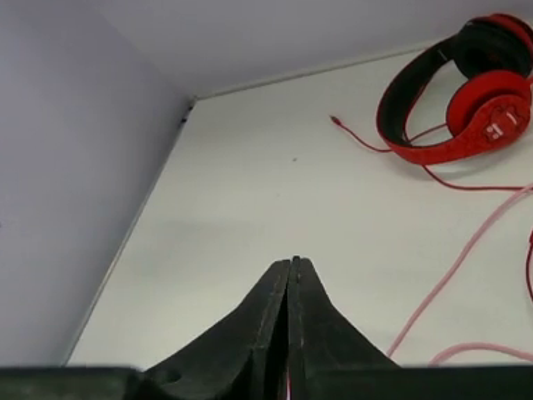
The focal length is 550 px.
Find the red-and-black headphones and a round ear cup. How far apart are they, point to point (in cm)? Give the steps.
Red-and-black headphones: at (489, 111), depth ≈ 51.5 cm
Round ear cup: at (492, 42), depth ≈ 54.9 cm
Difference across the image ≈ 7.7 cm
Depth difference = 54.9 - 51.5 = 3.4 cm
Total distance = √(difference across the image² + depth difference²) = √(7.7² + 3.4²) = 8.4 cm
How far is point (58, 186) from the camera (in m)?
0.871
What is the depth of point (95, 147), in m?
0.916
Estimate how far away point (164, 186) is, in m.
0.901
